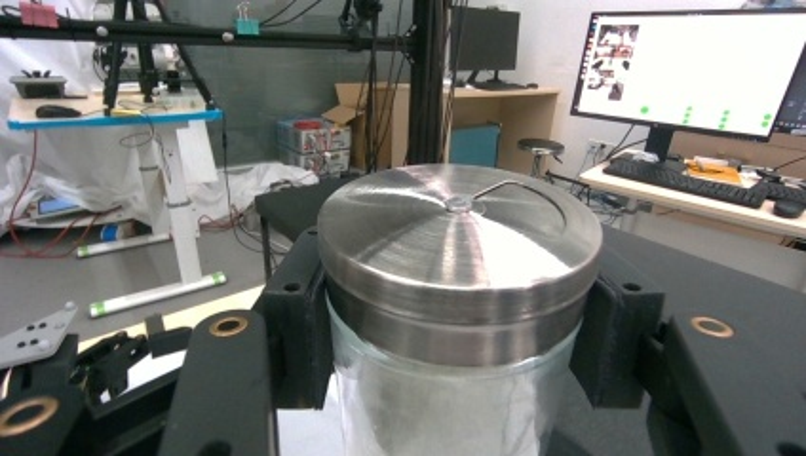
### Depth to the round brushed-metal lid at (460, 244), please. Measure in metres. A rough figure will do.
0.07 m or so.

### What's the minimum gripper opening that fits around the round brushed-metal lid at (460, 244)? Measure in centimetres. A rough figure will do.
I'd estimate 5 cm.

